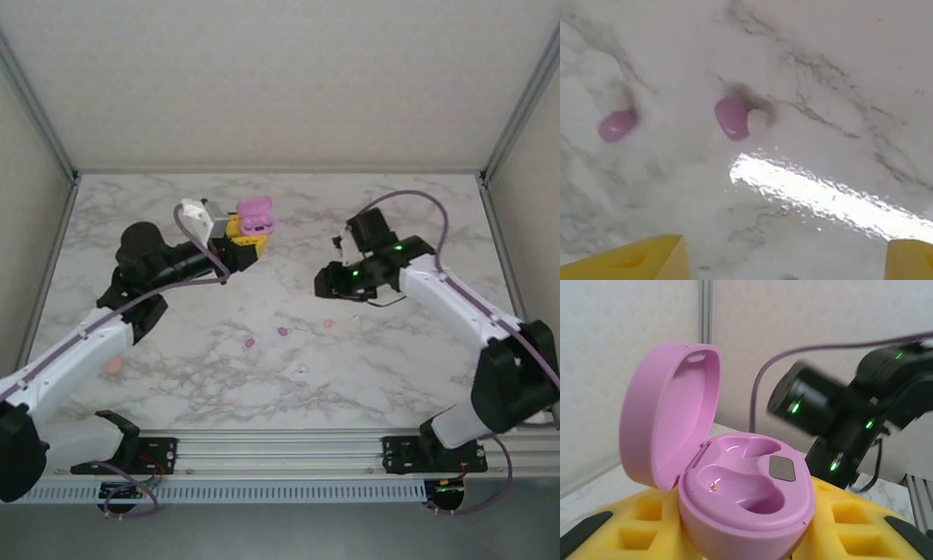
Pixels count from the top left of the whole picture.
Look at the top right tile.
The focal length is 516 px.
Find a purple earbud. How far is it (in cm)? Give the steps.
Position in the image: (616, 125)
Endpoints: (600, 136), (635, 113)
Span in the image = √((635 - 600)² + (136 - 113)²) = 42 px
Actual span ≈ 2.3 cm
Distance from the camera = focal length · actual span / span in the image = 516 · 2.3 / 42 = 28.3 cm
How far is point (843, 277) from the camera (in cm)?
23.6
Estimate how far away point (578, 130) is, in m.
0.306
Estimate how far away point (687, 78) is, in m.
0.262
